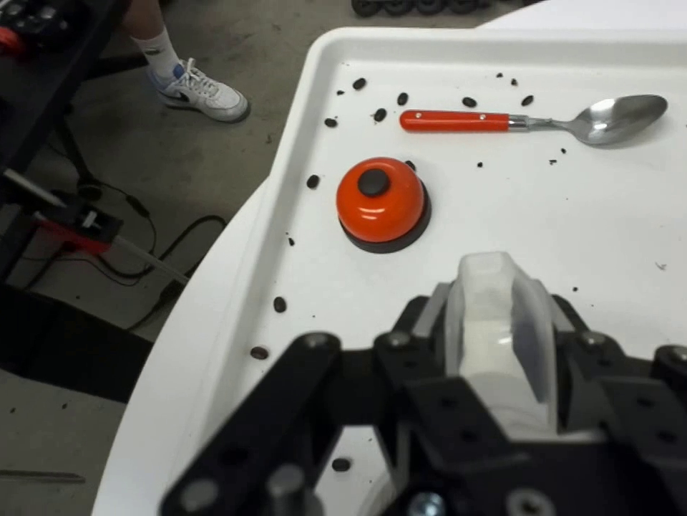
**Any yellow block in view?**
no

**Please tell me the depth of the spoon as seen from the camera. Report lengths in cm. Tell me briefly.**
Along the camera's viewing axis, the spoon is 35.4 centimetres out.

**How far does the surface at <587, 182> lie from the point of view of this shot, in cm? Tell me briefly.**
The surface at <587, 182> lies at roughly 36.1 centimetres from the camera.

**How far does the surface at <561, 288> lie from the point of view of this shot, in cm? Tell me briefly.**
From where the picture was taken, the surface at <561, 288> is about 33.5 centimetres away.

